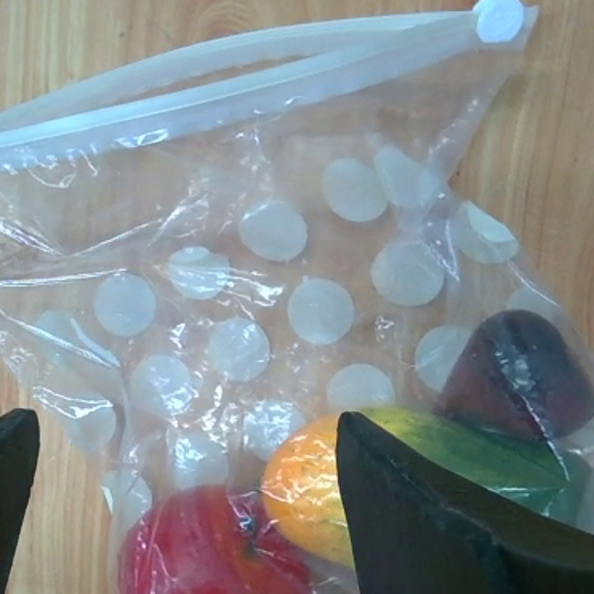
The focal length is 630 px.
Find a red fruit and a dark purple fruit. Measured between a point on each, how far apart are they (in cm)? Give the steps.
Red fruit: pixel (213, 586), depth ≈ 22.4 cm
Dark purple fruit: pixel (521, 383), depth ≈ 22.1 cm
Difference across the image ≈ 13.2 cm
Depth difference = 22.4 - 22.1 = 0.3 cm
Distance = sqrt(difference across the image^2 + depth difference^2) = sqrt(13.2^2 + 0.3^2) = 13.2 cm
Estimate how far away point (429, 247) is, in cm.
26.4
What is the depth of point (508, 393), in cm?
22.3
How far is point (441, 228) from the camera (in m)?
0.263
